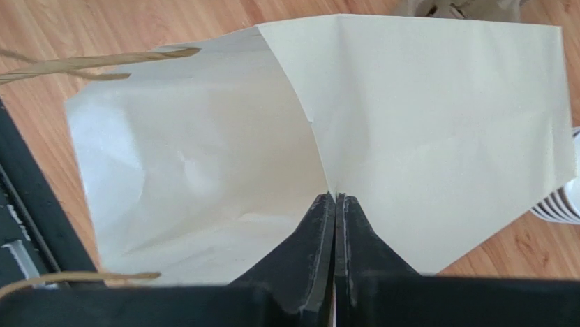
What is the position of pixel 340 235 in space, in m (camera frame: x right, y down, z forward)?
(0.012, 0.017, 0.107)

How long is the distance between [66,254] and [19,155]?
11.1 cm

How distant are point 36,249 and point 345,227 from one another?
45.8 cm

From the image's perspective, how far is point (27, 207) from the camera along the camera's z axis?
18.95 inches

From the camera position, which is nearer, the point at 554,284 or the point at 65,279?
the point at 554,284

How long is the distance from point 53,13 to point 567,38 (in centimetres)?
58.0

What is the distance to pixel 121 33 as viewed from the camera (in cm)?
48.4

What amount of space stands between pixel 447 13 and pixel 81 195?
41.8 centimetres

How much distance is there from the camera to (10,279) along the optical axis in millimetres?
473

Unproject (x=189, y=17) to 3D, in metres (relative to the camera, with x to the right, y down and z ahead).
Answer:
(-0.105, -0.156, 0.488)

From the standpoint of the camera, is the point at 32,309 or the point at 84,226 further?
the point at 84,226

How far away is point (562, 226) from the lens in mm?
513

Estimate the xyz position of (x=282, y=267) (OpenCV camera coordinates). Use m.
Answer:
(-0.001, 0.020, 0.088)

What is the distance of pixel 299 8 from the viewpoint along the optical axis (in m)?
0.495

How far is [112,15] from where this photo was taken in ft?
1.585

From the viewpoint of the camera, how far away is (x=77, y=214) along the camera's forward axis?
480 mm

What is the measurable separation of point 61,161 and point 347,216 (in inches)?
17.20

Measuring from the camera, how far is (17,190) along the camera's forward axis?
48.1cm

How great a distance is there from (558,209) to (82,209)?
458 mm

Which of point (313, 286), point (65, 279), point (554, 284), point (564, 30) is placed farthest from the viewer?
point (564, 30)

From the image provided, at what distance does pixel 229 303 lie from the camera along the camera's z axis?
34 millimetres

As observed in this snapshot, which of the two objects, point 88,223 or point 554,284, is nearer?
point 554,284

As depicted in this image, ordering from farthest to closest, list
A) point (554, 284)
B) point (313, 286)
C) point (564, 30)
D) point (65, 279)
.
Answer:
point (564, 30) > point (65, 279) > point (313, 286) > point (554, 284)
